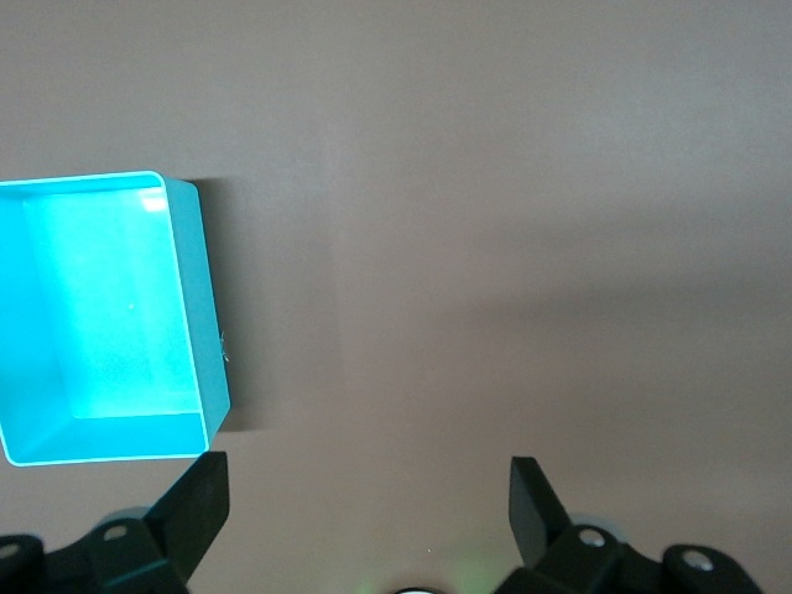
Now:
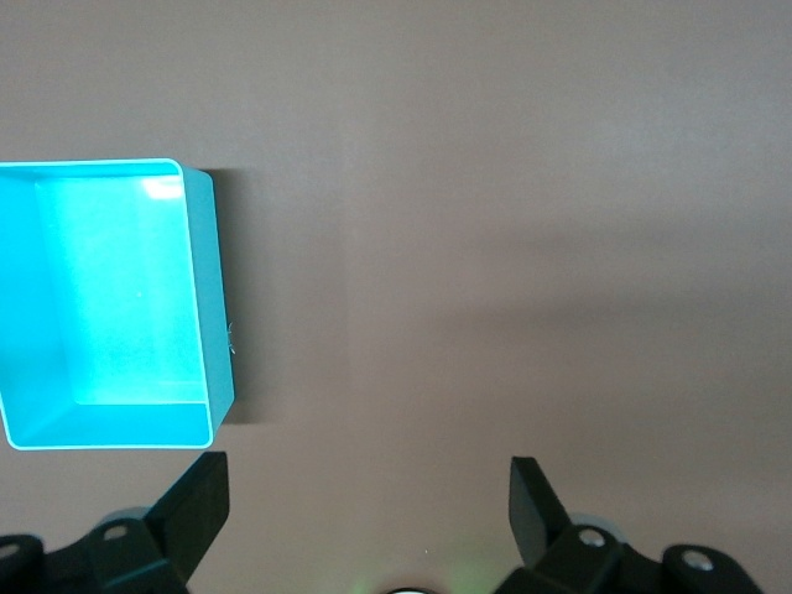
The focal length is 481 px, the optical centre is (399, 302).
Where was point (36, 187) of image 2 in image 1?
[24, 205]
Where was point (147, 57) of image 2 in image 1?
[127, 71]
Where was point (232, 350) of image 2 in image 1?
[225, 358]
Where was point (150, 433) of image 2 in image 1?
[147, 444]
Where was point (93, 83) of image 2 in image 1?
[74, 100]
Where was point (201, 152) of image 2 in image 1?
[184, 163]
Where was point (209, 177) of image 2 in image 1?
[194, 187]
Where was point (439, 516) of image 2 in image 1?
[440, 515]
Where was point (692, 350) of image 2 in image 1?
[685, 338]
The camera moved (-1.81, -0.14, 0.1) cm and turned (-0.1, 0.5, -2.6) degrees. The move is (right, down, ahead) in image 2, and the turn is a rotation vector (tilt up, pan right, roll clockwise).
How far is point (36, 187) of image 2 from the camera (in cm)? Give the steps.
In image 1: (24, 205)
Lens distortion: small
Corrected for the turn = (24, 205) rotated by (0.1, -0.5, 2.6) degrees = (22, 186)
Shift in x = 22 - 36 = -14 px
Pixels from centre = 22 - 399 = -377 px
Depth = (focal length × move right - pixels from centre × move ahead) / shift = (481 × (-1.81) - (-377) × 0.1) / (-14) = (-870.61 - (-37.7)) / (-14) = -832.91 / (-14) = 59.5 cm
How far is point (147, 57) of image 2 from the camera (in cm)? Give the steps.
In image 1: (127, 71)
Lens distortion: small
Corrected for the turn = (127, 71) rotated by (0.1, -0.5, 2.6) degrees = (132, 57)
Shift in x = 132 - 147 = -15 px
Pixels from centre = 132 - 399 = -267 px
Depth = (focal length × move right - pixels from centre × move ahead) / shift = (481 × (-1.81) - (-267) × 0.1) / (-15) = (-870.61 - (-26.7)) / (-15) = -843.91 / (-15) = 56.3 cm
